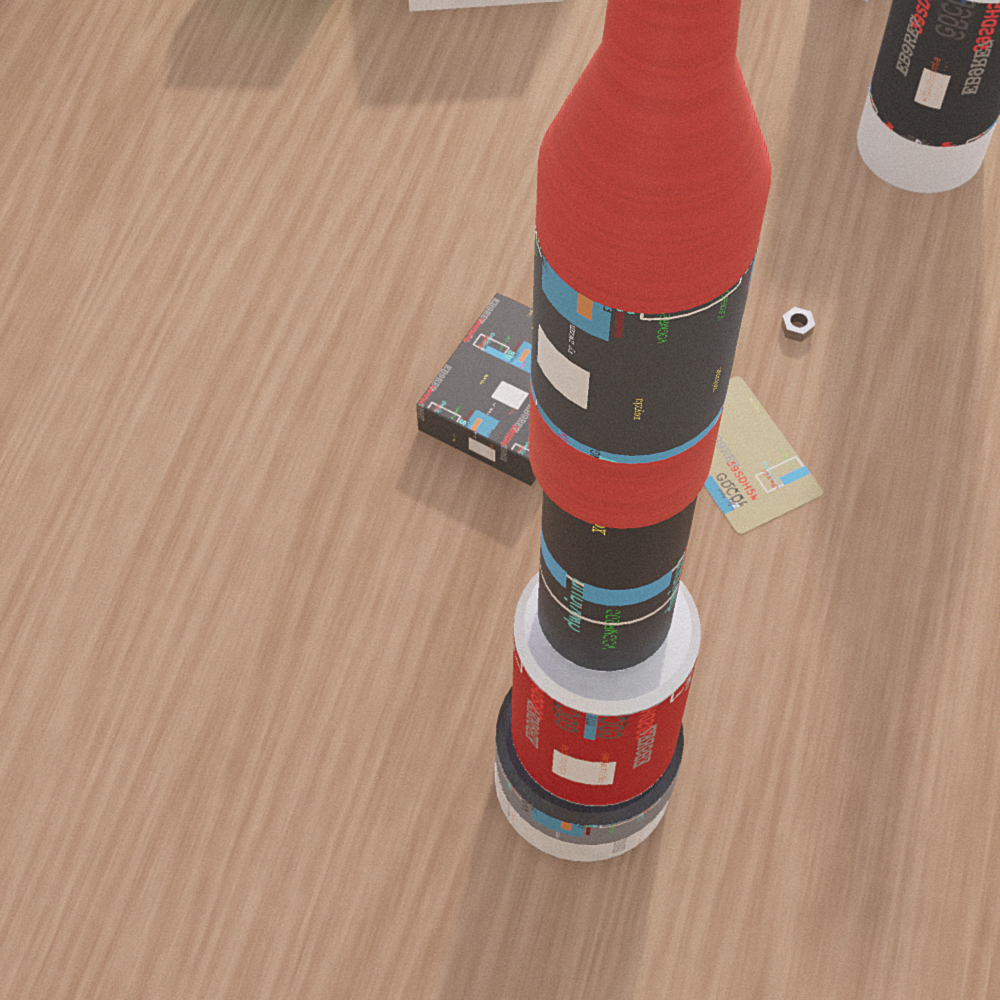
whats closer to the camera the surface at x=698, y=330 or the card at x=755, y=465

the surface at x=698, y=330

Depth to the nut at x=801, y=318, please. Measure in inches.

38.2 in

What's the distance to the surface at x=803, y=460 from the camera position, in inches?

36.5 in

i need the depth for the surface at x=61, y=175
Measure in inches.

40.3 in

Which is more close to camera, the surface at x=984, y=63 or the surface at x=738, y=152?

the surface at x=738, y=152

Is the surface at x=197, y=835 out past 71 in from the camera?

nope

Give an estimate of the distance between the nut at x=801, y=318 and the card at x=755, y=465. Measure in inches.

3.9 in

